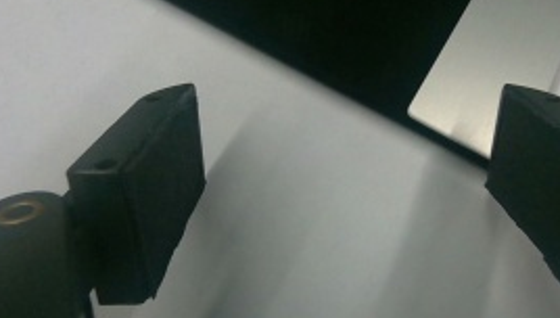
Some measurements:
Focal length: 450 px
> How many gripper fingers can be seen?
Two gripper fingers can be seen.
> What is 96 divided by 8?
It's 12
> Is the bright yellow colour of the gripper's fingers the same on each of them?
The gripper's fingers aren't yellow; they are black or very dark grey.
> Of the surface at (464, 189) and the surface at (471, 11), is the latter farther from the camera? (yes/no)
Yes
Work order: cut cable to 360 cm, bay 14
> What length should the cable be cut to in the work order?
The cable should be cut to 360 cm.
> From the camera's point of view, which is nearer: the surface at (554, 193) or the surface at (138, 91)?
surface at (554, 193)
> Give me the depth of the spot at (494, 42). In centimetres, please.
12.1
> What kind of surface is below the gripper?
A plain, pale white or grey surface
